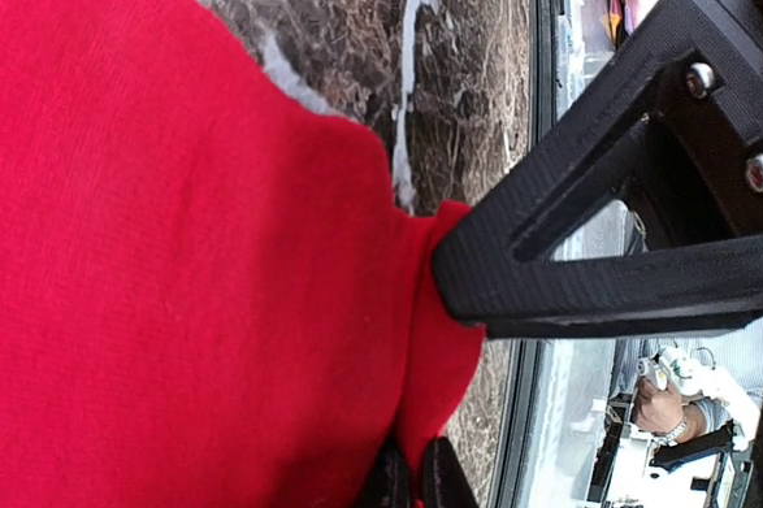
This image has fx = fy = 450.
- Sideways and up-down adjustment to point the claw at the bright red fabric sock at pixel (x=224, y=321)?
- left 1.0 in, then up 2.0 in
